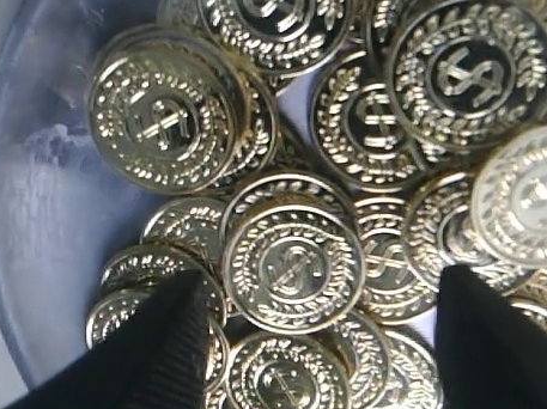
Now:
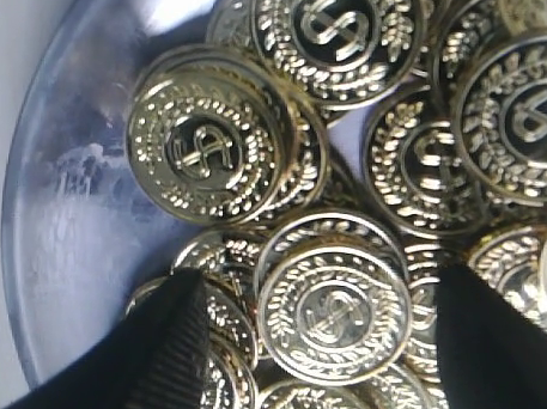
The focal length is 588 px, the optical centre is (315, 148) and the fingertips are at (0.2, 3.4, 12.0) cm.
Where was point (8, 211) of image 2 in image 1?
out of view
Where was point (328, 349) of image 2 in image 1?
[290, 301]
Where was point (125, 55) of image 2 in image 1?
[81, 39]
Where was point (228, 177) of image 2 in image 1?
[186, 146]
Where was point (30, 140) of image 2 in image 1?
out of view
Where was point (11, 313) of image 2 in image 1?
out of view
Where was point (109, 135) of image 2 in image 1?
[72, 115]
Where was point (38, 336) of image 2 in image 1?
[18, 309]
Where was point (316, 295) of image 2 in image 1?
[276, 251]
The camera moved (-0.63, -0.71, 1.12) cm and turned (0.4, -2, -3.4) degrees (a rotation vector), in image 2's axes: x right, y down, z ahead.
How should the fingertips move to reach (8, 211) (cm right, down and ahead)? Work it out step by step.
In image 1: out of view, so can't triangulate
Depth ≈ 13.0 cm
Right of the camera = (x − centre x) × depth / focal length = (8 − 315) × 13.0 / 588 = -6.8 cm
Down from the camera = (y − centre y) × depth / focal length = (211 − 148) × 13.0 / 588 = 1.4 cm
From the fingertips = (right, down, depth) − fingertips = (-6.8, 1.4, 13.0) − (0.2, 3.4, 12.0) = (-7.0, -2.0, 1.0) cm
Between the fingers? no
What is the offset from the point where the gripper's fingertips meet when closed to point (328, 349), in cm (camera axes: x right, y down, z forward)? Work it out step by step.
In image 1: (290, 301)
Lens distortion: small
With the camera's turn undone = (290, 301) rotated by (-0.4, 2, 3.4) degrees = (301, 304)
Shift in y = 304 − 349 = -45 px
Pixels from centre = 304 − 148 = 156 px
Depth = (focal length × move down − pixels from centre × move ahead) / shift = (588 × (-0.71) − 156 × 1.12) / (-45) = (-417.48 − 174.72) / (-45) = -592.2 / (-45) = 13.2 cm
Right of the camera = (x − centre x) × depth / focal length = (328 − 315) × 13.2 / 588 = 0.3 cm
Down from the camera = (y − centre y) × depth / focal length = (349 − 148) × 13.2 / 588 = 4.5 cm
From the fingertips = (right, down, depth) − fingertips = (0.3, 4.5, 13.2) − (0.2, 3.4, 12.0) = (0.1, 1.1, 1.2) cm
Between the fingers? maybe
